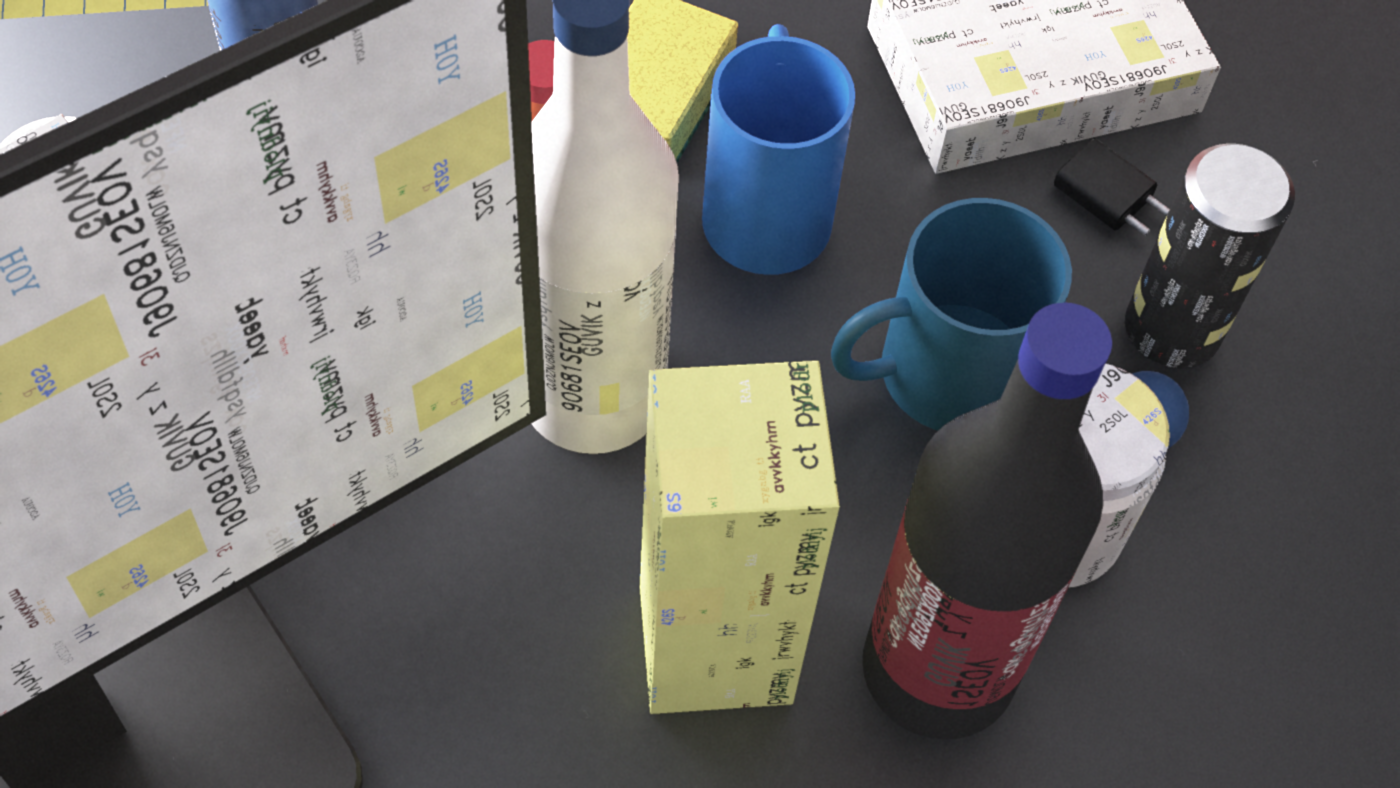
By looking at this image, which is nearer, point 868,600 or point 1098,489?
point 1098,489

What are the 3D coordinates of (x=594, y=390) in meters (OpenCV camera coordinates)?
(-0.051, -0.002, 0.936)

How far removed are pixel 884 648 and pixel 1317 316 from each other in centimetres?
34.3

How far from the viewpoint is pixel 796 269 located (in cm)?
105.4

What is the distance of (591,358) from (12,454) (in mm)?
311

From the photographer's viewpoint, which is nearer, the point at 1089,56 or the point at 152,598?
the point at 152,598

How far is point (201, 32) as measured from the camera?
3.673ft

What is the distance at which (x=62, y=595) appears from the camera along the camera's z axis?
0.751 metres

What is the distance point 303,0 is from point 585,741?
0.439m

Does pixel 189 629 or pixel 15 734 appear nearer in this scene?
pixel 15 734

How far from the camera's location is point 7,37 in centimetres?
111.1

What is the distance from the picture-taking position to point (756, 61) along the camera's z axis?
1.000m

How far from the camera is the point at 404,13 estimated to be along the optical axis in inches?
24.11

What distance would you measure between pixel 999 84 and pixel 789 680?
0.373 metres

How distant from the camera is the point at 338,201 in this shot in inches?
26.24

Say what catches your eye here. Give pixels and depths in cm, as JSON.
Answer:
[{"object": "can", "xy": [1208, 254], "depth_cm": 94.1}]

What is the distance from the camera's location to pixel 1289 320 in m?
1.052

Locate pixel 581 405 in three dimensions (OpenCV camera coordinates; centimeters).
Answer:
(-5.8, 0.6, 94.9)
